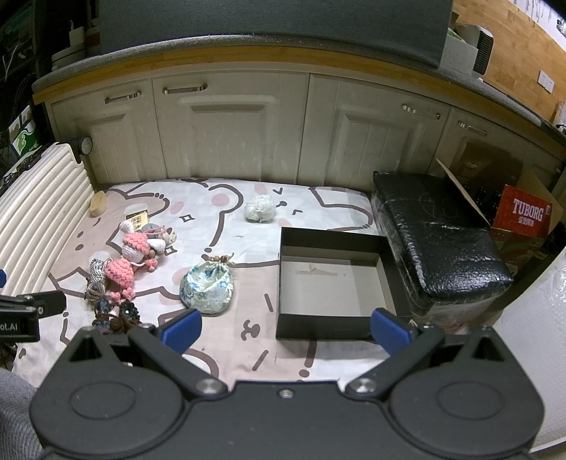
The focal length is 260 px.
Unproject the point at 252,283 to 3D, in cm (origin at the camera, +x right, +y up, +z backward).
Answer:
(-6.3, -6.7, -44.7)

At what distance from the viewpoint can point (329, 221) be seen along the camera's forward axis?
0.59 metres

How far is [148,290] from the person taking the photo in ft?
1.35

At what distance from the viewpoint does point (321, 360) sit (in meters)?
0.36

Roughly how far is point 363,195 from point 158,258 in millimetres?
521

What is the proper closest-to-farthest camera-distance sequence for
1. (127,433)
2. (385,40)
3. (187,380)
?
(127,433), (187,380), (385,40)

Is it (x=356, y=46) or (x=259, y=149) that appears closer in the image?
(x=356, y=46)

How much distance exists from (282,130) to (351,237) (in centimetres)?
29.6

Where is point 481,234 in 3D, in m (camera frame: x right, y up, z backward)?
(0.430, 0.023, -0.471)

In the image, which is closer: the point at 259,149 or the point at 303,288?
the point at 303,288

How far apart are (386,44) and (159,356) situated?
56.6 cm

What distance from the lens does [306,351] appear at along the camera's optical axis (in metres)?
0.36

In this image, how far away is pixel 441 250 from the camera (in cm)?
44.1

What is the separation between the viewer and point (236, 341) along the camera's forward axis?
0.37 m

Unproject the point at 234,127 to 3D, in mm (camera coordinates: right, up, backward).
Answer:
(-126, 271, -557)

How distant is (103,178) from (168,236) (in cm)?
39.0

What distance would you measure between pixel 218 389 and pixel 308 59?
1.769 ft

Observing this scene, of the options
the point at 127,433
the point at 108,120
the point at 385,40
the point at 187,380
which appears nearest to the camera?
the point at 127,433

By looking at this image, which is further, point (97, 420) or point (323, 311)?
point (323, 311)

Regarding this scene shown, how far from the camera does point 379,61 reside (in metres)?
0.41

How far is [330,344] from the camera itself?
37.6cm

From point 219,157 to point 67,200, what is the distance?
1.363ft

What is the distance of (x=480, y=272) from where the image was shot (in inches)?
16.09
